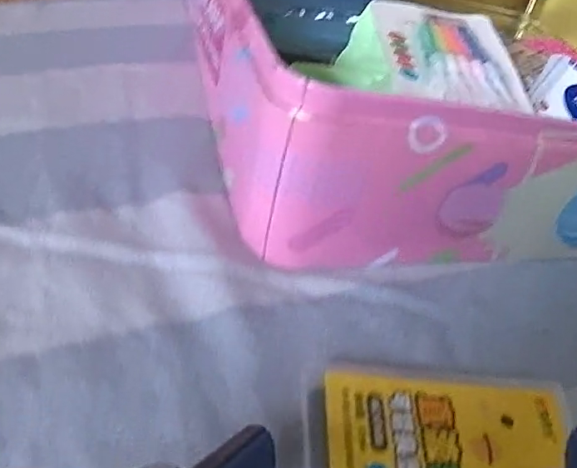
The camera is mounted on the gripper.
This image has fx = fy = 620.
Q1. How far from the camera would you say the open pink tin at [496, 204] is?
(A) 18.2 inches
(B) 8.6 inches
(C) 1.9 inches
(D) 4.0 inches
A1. (B)

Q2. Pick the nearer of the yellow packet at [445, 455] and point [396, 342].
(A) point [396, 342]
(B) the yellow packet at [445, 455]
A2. (B)

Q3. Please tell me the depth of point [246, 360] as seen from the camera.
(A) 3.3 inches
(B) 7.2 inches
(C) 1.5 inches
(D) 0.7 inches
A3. (B)

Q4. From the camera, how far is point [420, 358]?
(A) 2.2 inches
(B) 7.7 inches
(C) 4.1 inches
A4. (B)

